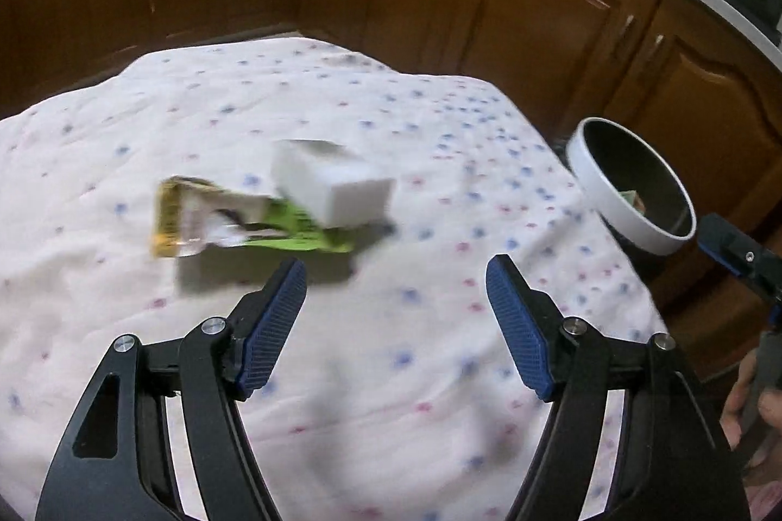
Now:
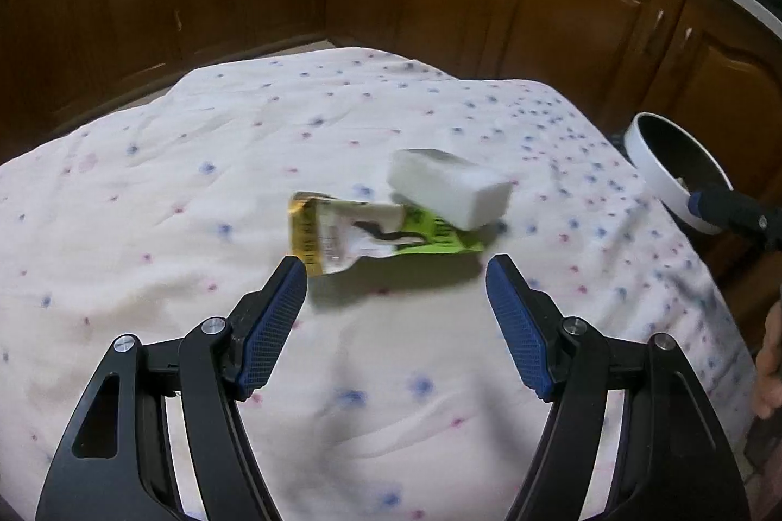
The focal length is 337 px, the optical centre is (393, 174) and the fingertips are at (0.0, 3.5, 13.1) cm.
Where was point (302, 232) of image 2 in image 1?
[166, 215]
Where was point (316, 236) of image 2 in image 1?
[179, 220]
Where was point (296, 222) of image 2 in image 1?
[161, 205]
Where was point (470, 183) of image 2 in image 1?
[330, 178]
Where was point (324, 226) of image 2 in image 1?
[187, 211]
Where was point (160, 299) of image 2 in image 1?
[62, 268]
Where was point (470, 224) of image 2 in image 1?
[329, 221]
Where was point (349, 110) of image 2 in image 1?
[262, 99]
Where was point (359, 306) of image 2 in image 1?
[219, 293]
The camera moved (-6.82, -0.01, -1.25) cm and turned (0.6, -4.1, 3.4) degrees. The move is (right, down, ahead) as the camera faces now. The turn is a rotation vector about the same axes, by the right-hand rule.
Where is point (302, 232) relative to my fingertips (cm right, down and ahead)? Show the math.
Match in image 1: (166, 215)
Lens distortion: too large to triangulate
Depth ≈ 18.6 cm
Right of the camera ≈ -5.2 cm
Down from the camera ≈ 3.3 cm
From the fingertips = (right, down, depth) − fingertips = (-5.2, 3.3, 18.6) − (0.0, 3.5, 13.1) = (-5.2, -0.2, 5.5) cm
Would closing now pinch that exact spot? no
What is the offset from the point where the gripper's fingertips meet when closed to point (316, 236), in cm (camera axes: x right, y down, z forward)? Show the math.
Match in image 1: (179, 220)
Lens distortion: too large to triangulate
Depth ≈ 18.8 cm
Right of the camera ≈ -4.4 cm
Down from the camera ≈ 3.6 cm
From the fingertips = (right, down, depth) − fingertips = (-4.4, 3.6, 18.8) − (0.0, 3.5, 13.1) = (-4.4, 0.1, 5.7) cm
Would closing now pinch that exact spot? no
